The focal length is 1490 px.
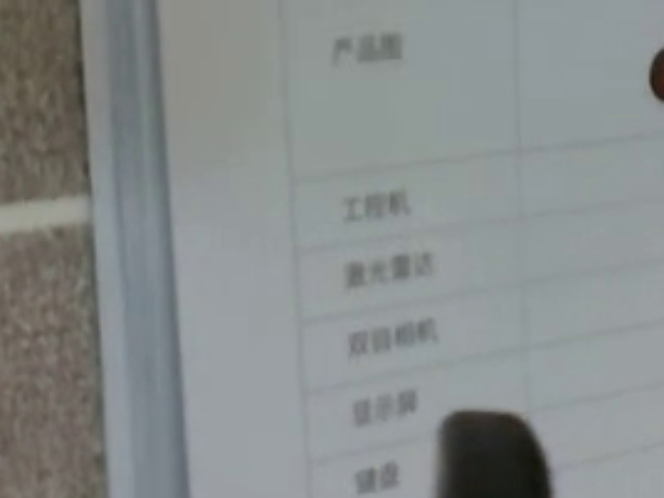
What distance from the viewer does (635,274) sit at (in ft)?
0.646

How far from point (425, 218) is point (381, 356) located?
17mm

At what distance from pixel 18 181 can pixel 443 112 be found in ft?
0.172

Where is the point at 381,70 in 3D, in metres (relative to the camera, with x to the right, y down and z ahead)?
(0.006, -0.021, 0.172)

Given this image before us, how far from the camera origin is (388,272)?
0.577 ft

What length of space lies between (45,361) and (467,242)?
5.3 cm

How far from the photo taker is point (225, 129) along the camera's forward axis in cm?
16.3

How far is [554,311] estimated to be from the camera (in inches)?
7.50

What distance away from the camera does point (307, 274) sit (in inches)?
6.69

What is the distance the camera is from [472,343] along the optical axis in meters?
0.184

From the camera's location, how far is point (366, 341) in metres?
0.175

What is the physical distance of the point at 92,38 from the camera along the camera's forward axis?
156mm

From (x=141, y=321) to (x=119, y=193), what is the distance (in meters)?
0.015

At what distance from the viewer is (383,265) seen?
17.5 cm

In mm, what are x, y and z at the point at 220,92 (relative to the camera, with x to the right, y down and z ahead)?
(-12, -17, 162)

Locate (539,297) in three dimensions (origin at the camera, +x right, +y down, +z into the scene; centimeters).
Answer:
(2.6, 0.6, 18.9)

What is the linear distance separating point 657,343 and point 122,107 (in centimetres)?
8.2

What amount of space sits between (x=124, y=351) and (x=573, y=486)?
65 mm
